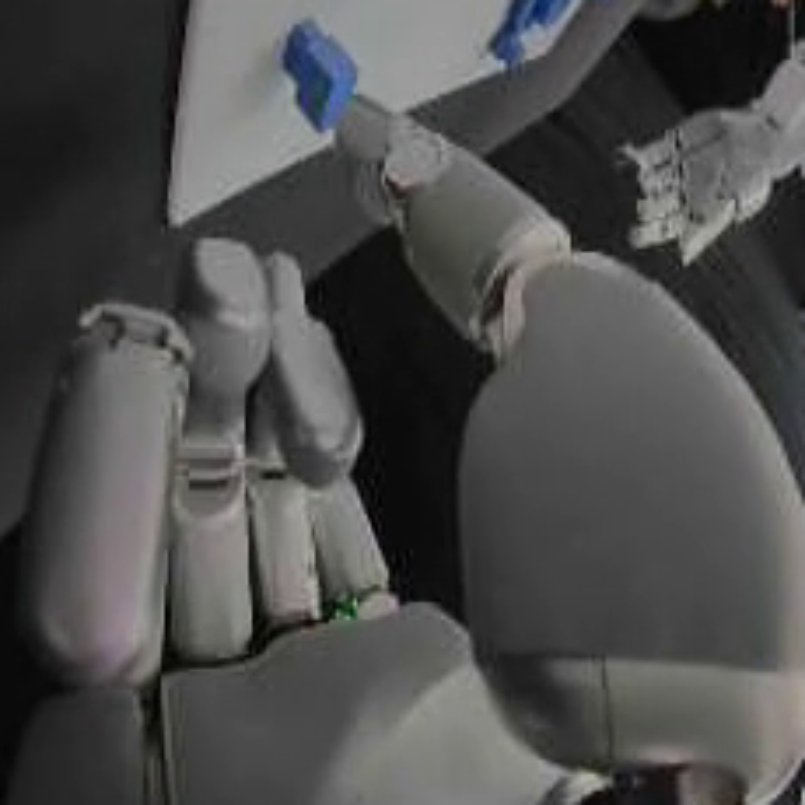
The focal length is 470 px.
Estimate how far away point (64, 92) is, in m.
0.094
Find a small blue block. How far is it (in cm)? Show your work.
Pixel: (316, 75)
Edge pixels: (296, 95), (340, 51)
Size in the image = √((340 - 296)² + (95 - 51)²) = 62 px
Actual size ≈ 1.8 cm
Depth = focal length × actual size / size in the image = 470 × 1.8 / 62 = 13.6 cm
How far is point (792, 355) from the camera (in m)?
1.871
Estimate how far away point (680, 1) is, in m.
1.179
